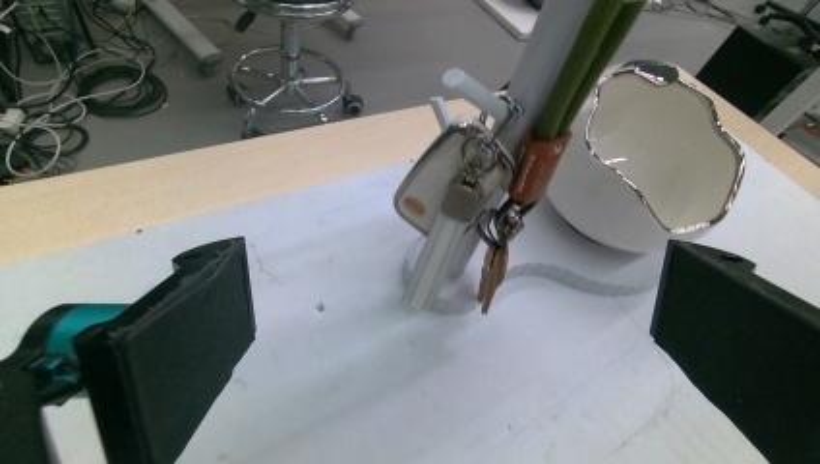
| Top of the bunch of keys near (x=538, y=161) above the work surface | 13.5 cm |
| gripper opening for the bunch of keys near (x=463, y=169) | 3.6 cm |
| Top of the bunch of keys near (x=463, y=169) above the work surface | 12.9 cm |
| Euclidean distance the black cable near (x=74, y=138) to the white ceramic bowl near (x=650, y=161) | 132.3 cm |
